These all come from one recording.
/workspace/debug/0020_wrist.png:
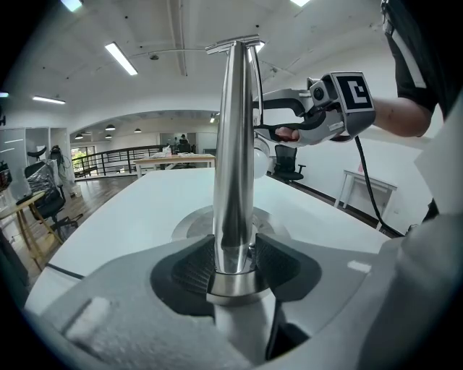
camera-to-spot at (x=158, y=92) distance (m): 2.55
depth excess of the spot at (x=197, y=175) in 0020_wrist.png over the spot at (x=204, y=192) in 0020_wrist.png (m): 0.17
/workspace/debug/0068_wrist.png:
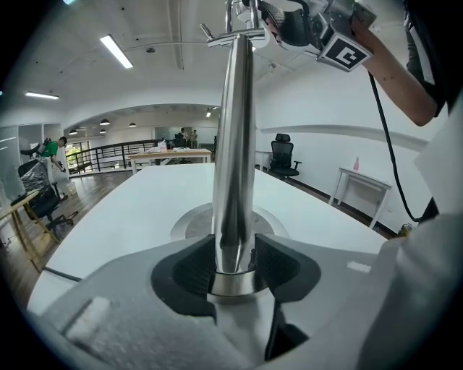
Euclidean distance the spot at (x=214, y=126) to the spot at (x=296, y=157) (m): 3.77
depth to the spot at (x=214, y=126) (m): 4.72
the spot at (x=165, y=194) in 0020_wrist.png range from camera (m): 0.30
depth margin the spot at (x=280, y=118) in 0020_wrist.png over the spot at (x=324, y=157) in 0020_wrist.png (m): 0.97
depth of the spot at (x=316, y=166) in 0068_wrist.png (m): 2.16
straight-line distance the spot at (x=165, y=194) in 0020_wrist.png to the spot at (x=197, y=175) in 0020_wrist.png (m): 0.21
